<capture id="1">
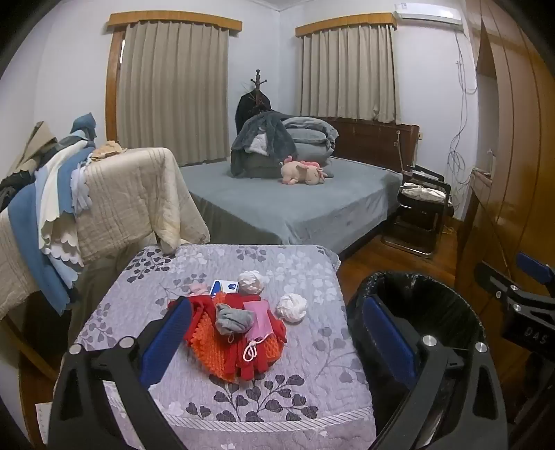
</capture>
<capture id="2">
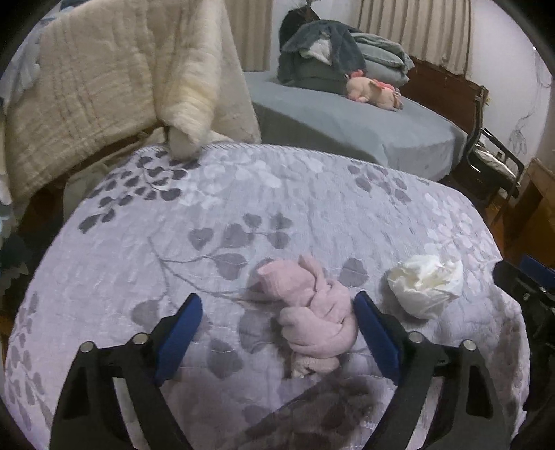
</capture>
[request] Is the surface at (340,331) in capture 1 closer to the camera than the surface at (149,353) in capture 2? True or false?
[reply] false
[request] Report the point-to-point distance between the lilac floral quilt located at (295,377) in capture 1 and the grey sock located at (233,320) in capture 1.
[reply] ~0.14 m
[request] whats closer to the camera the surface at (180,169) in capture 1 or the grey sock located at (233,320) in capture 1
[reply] the grey sock located at (233,320) in capture 1
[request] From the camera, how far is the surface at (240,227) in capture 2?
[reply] ~0.17 m
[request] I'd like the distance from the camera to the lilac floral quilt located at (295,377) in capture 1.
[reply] ~0.28 m
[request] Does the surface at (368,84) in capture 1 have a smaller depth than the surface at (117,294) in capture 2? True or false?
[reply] false
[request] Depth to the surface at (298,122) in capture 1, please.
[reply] ~1.49 m
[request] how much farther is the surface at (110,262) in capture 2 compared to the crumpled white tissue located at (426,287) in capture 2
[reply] ~0.03 m
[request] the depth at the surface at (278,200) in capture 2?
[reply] ~0.20 m
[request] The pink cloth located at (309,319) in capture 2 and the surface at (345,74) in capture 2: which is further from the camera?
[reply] the surface at (345,74) in capture 2
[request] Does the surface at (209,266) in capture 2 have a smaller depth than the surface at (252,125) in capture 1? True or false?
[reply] true
